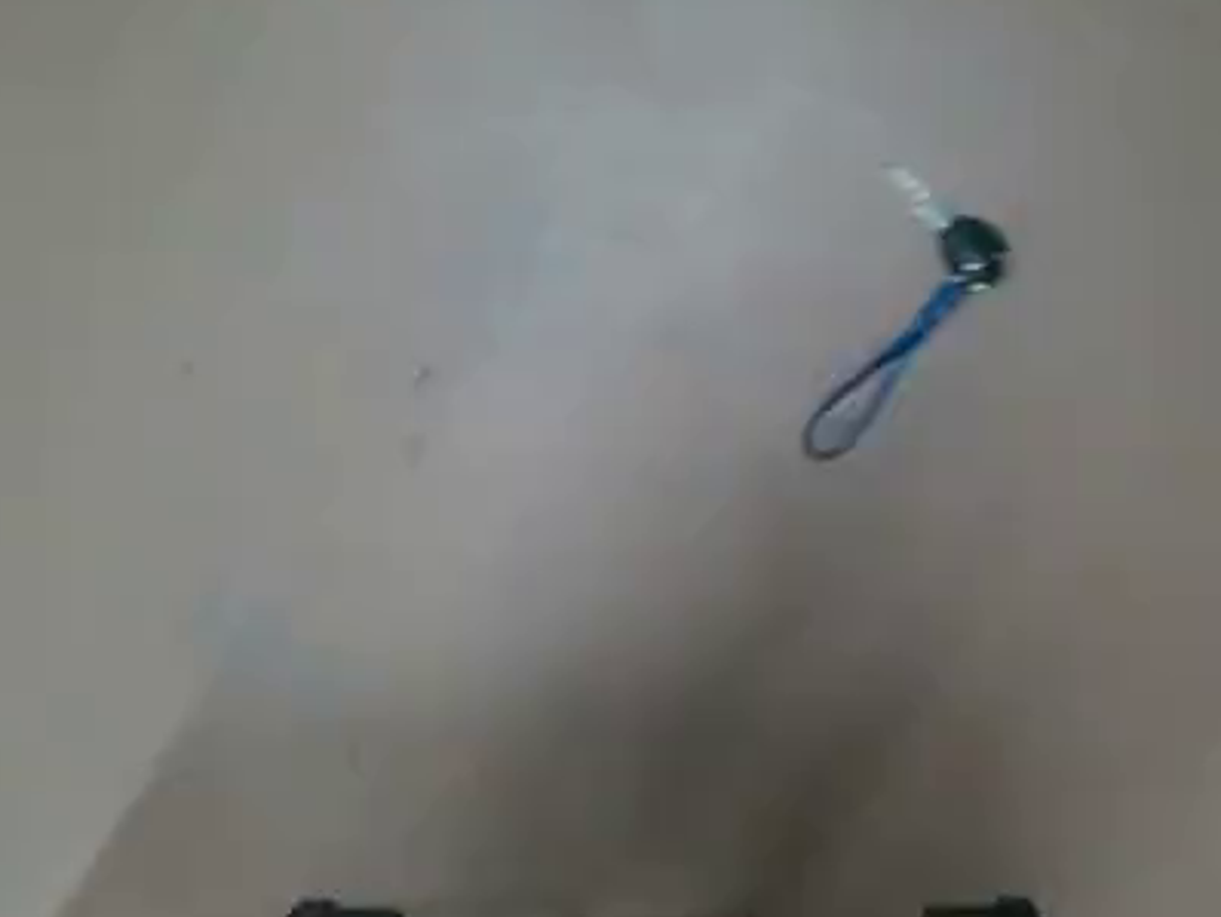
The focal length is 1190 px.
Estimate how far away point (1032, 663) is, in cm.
56.1
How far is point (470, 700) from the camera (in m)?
0.550
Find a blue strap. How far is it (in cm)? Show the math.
Location: (851, 406)
Opposite edges: (811, 454), (959, 278)
Size in pixels = √((959 − 811)² + (454 − 278)²) = 230 px
Actual size ≈ 10.2 cm
Distance from the camera = focal length × actual size / size in pixels = 1190 × 10.2 / 230 = 52.8 cm
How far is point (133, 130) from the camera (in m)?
0.496
